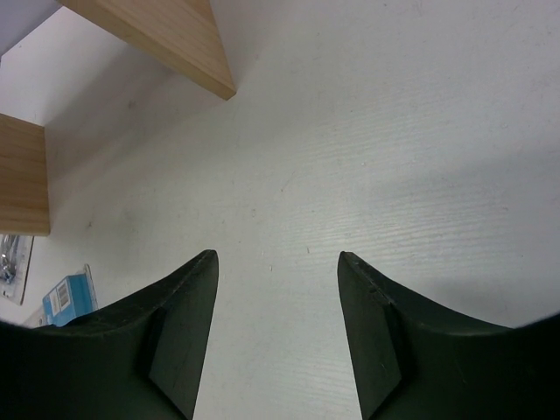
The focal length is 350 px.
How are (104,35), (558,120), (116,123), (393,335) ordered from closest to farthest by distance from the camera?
(393,335)
(558,120)
(116,123)
(104,35)

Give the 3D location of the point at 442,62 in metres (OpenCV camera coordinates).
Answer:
(0.118, -0.105, 0.246)

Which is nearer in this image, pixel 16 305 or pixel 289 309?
pixel 289 309

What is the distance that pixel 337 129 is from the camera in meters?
0.28

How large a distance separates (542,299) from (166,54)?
0.32 m

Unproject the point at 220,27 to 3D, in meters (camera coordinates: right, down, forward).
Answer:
(-0.064, -0.201, 0.379)

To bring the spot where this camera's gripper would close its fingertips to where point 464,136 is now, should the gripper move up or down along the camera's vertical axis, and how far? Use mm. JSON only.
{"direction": "up", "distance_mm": 68}

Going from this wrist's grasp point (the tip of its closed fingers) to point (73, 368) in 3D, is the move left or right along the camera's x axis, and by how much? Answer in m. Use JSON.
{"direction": "left", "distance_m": 0.028}

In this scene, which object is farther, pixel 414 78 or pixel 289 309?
pixel 289 309

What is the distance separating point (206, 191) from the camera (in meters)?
0.35

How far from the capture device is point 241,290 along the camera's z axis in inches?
12.25

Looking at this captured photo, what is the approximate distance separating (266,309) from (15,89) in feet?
2.34

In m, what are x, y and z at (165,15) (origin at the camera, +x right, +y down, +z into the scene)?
(-0.099, -0.171, 0.301)

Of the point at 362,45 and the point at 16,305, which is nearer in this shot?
the point at 362,45

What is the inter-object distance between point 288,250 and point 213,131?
154mm

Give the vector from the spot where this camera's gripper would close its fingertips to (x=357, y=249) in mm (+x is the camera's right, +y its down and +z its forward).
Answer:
(62, 12, 110)

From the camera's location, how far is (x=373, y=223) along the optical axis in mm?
256

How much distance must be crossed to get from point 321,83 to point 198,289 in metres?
0.24

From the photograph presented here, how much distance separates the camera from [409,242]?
24.0 centimetres

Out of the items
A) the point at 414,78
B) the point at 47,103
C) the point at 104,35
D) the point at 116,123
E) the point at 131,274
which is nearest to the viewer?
the point at 414,78

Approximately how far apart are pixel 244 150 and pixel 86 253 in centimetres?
28.1

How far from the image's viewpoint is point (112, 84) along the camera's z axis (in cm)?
48.5

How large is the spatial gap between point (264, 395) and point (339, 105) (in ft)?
0.82

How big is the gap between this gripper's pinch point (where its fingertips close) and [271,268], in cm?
15.2

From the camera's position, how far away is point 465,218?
22.4 cm

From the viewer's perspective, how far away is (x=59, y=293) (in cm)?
43.9

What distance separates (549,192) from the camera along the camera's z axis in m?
0.20
